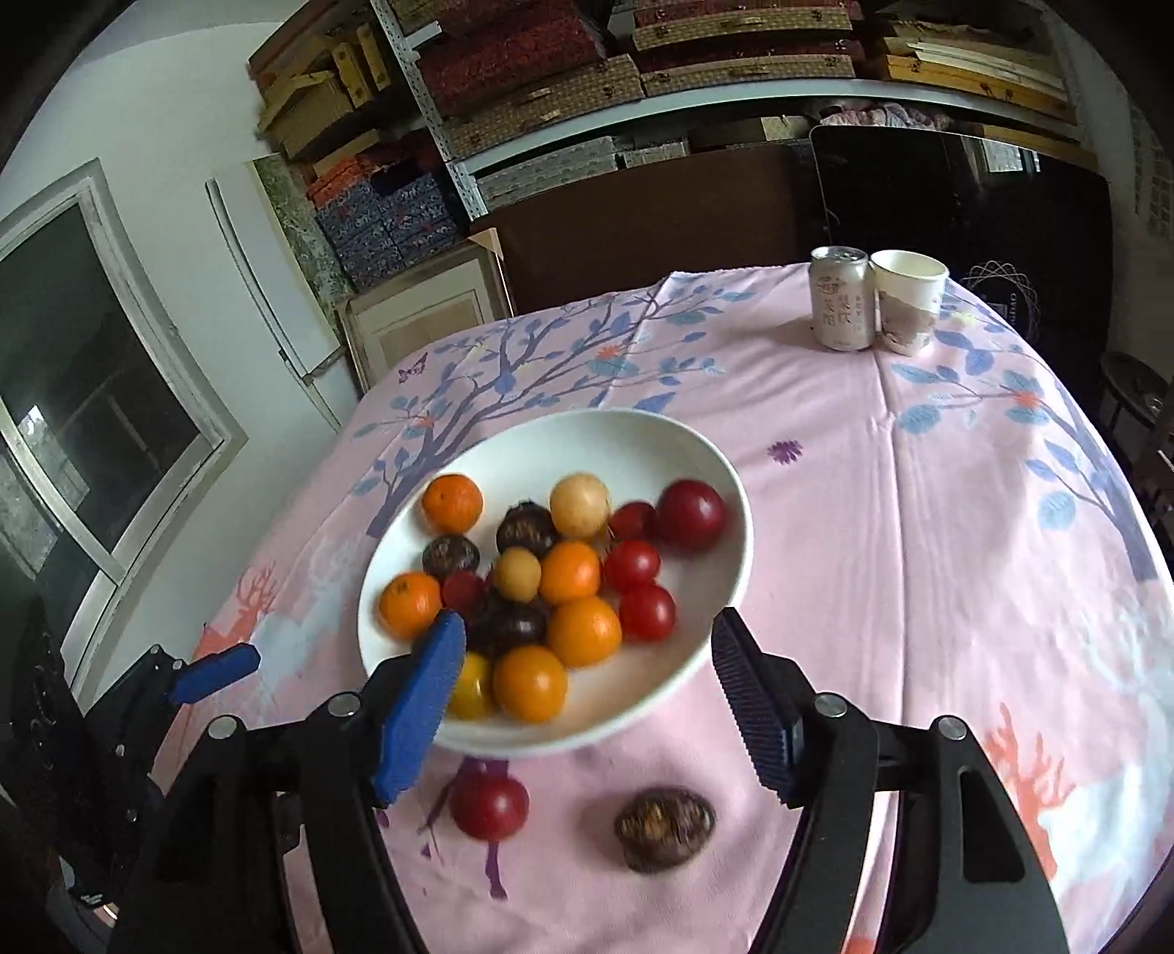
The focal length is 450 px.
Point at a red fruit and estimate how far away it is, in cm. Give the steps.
Pixel: (690, 511)
Edges: (660, 497), (722, 532)
Span in the image = sqrt((722 - 660)^2 + (532 - 497)^2) = 71 px
True span ≈ 3.9 cm
Depth = focal length * true span / span in the image = 450 * 3.9 / 71 = 24.7 cm
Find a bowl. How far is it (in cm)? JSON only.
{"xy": [637, 452], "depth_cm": 31.9}
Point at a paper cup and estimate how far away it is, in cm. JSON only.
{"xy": [910, 282], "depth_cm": 27.2}
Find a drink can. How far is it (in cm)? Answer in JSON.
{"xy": [841, 279], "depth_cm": 31.2}
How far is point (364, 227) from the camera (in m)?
1.20
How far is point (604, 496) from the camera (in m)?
0.27
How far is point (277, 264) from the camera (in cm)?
107.8
